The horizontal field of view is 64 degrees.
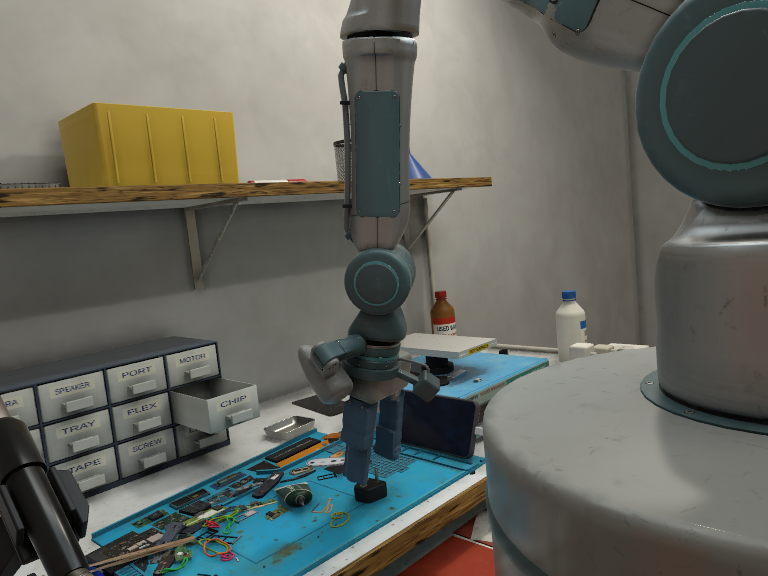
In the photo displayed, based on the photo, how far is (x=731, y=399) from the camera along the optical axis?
322 millimetres

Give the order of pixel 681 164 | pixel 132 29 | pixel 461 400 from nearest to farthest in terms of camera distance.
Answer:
pixel 681 164 < pixel 461 400 < pixel 132 29

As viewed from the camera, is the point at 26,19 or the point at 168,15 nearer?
the point at 26,19

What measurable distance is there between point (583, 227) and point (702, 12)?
2.142 meters

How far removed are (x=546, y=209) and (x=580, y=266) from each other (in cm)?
32.6

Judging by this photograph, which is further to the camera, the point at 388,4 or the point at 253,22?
the point at 253,22

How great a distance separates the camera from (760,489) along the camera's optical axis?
0.815 feet

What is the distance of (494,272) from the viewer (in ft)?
6.344

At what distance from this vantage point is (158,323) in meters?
1.138

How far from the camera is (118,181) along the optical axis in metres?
0.900

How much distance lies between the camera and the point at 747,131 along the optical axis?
12.17 inches

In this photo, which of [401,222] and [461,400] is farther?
[461,400]

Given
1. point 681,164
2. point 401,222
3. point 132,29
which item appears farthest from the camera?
point 132,29

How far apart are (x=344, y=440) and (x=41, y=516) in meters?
0.345

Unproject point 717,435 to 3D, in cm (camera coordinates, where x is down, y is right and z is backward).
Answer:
(7.4, 16.8, -30.8)

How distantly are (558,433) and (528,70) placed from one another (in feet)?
6.466

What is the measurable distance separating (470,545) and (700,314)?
562 mm

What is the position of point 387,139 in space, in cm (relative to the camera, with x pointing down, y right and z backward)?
(-15.5, 0.4, -63.5)

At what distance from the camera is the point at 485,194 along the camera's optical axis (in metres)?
1.898

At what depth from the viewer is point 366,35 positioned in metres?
0.608

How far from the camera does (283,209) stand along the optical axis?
1344 millimetres

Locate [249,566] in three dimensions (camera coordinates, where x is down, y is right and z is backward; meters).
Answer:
(0.297, -0.143, -0.651)

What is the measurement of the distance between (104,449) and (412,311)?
895 millimetres
